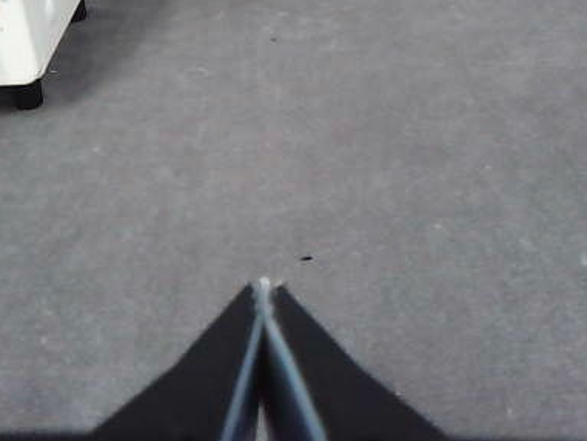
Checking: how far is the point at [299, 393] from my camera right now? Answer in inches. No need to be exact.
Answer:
Around 4 inches.
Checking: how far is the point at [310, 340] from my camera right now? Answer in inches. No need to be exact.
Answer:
Around 4 inches.
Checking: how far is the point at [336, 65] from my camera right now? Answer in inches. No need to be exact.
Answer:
Around 19 inches.
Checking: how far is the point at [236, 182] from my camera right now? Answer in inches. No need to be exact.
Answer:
Around 14 inches.
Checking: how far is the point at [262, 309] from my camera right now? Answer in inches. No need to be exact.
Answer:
Around 5 inches.
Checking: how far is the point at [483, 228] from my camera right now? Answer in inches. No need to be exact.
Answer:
Around 13 inches.
